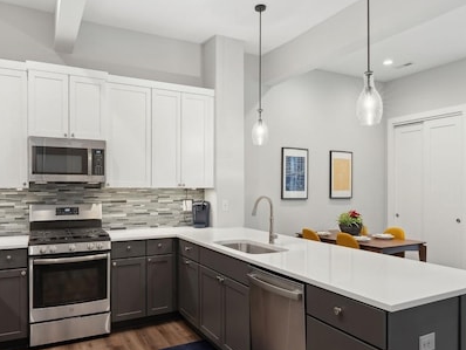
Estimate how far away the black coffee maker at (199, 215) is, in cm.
447.7
